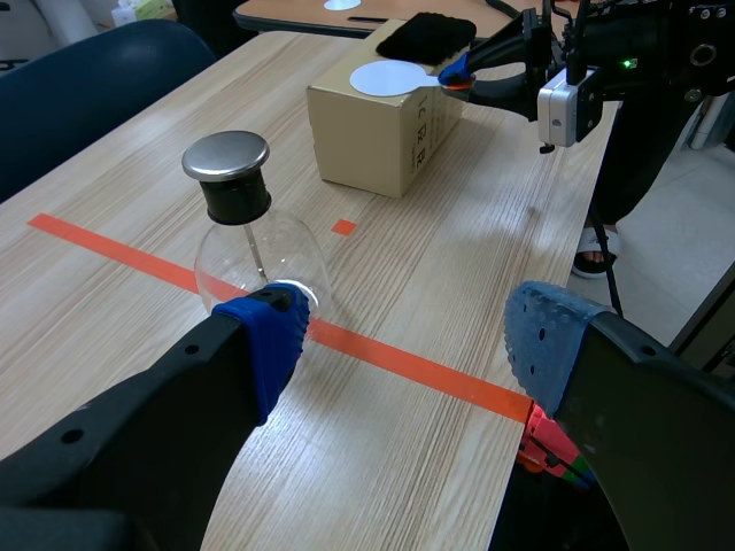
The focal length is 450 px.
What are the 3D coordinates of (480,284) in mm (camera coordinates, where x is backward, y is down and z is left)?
(-375, -1, -91)

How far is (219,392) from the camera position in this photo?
96 millimetres

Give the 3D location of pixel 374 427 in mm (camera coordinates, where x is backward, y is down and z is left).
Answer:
(-301, 95, -3)

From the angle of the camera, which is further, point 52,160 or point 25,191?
point 52,160

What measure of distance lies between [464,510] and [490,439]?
0.048 meters

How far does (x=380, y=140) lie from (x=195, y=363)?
362 millimetres

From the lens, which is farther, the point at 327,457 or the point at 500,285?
the point at 500,285

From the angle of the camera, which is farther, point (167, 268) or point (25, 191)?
point (25, 191)

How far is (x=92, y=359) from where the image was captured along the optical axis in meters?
0.353

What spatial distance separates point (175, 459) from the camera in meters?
0.083

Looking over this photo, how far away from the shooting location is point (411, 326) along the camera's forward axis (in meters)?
0.352

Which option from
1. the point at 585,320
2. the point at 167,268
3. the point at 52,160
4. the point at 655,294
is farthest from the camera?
the point at 655,294

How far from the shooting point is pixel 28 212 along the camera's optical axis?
48.7cm

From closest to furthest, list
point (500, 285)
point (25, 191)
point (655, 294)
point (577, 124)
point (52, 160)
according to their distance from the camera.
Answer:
point (577, 124) < point (500, 285) < point (25, 191) < point (52, 160) < point (655, 294)

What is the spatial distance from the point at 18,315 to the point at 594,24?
52.9cm

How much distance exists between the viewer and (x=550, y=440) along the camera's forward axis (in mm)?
280

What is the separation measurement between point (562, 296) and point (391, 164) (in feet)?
1.118

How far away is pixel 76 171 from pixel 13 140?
89mm

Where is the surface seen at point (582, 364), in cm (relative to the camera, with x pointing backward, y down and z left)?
(-10.1, 1.8, -4.8)

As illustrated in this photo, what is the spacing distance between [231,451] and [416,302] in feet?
0.901

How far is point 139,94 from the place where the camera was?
0.642 m

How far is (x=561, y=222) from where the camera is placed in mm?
418

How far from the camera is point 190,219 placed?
45.8cm
